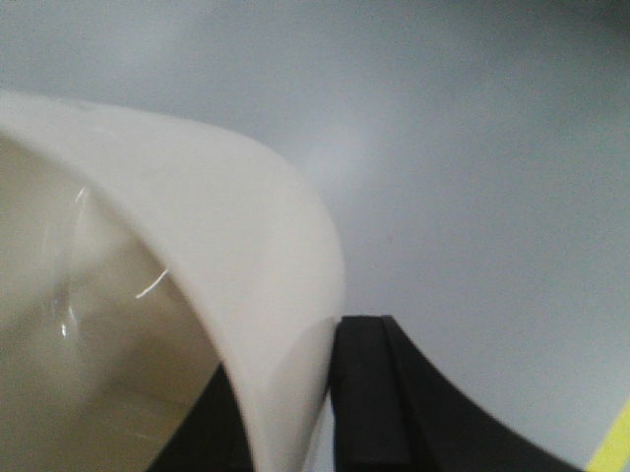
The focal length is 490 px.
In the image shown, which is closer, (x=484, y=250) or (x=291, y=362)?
(x=291, y=362)

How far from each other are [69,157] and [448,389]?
6.45 inches

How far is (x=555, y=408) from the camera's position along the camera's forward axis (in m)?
1.002

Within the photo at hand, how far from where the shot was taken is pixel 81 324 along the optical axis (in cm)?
17.8

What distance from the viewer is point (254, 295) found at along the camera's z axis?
12.2 centimetres

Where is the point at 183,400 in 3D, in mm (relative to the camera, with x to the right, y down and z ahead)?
(-45, 63, 170)

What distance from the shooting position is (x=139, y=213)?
18.2 cm

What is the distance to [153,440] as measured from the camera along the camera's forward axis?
0.165m

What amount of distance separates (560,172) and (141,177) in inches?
48.01

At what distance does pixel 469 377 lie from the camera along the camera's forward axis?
1041 millimetres

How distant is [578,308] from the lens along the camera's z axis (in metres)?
1.097

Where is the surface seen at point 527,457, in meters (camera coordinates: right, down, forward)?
(0.028, 0.032, 0.065)

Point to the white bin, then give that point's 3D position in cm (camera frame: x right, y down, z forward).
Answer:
[197, 227], at (-3.8, 0.3, 15.9)

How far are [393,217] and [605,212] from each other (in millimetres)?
426

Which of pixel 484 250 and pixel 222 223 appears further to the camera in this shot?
pixel 484 250

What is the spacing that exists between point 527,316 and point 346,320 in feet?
3.624

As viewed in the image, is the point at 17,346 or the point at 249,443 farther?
the point at 17,346

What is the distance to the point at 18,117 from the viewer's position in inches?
6.75
